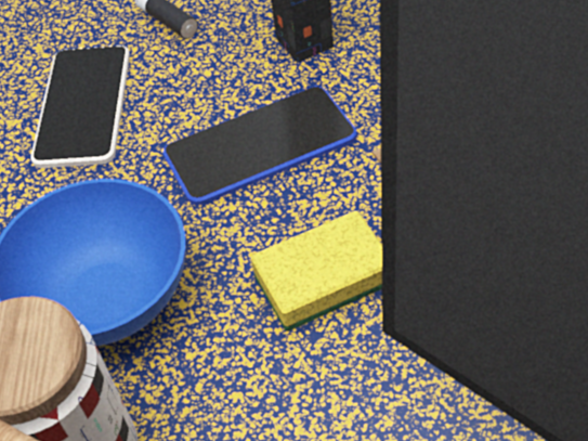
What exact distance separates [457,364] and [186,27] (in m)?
0.48

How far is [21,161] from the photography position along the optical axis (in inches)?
29.61

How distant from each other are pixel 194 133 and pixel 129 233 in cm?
11.6

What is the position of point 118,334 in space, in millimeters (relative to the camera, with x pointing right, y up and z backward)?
(-115, -74, -586)

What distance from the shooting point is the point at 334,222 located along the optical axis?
65.0 centimetres

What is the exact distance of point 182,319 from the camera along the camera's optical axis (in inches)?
25.15

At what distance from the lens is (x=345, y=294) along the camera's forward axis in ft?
2.04

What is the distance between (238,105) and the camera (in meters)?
0.77

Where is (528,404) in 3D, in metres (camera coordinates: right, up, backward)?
(0.115, -0.090, -0.437)

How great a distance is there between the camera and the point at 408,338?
0.48 metres

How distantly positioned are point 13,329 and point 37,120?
0.34m

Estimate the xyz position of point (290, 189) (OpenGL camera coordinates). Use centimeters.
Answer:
(-0.3, 2.5, -70.9)

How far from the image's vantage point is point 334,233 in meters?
0.64

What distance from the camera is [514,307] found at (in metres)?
0.39

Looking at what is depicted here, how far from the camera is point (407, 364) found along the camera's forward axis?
60.1 cm

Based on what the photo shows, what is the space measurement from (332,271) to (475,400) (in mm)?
129

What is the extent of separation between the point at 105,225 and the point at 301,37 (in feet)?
0.81
